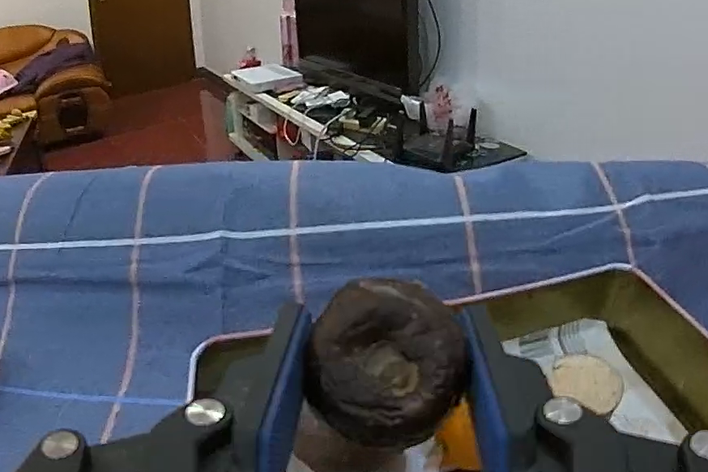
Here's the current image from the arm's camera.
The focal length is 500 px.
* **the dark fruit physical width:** 0.034 metres.
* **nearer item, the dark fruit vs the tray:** The dark fruit.
